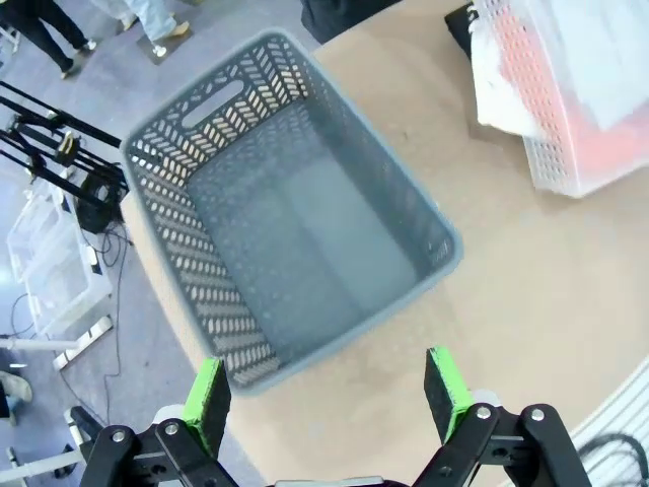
Input: The grey floor located at [122, 81]: more than 400 cm from the lens or not?
Output: no
Input: what is distance of the point at [116, 290] to the camera
Roughly is fine.
Output: 151 cm
Input: Where along the depth axis is the point at [343, 220], counting from the camera? Roughly is fine.
Output: 41 cm
Input: What's the additional depth of the point at [559, 30] compared with the point at [538, 438]? Roughly is fine.
Output: 16 cm
Input: Camera-to-point at [82, 84] range? Roughly is fine.
Output: 190 cm
Input: In terms of distance from the camera, does the point at [337, 378] exceed the point at [112, 90]?
Output: no
Input: need distance the grey floor located at [122, 81] to the point at [343, 220]
Roughly is fine.
Output: 205 cm
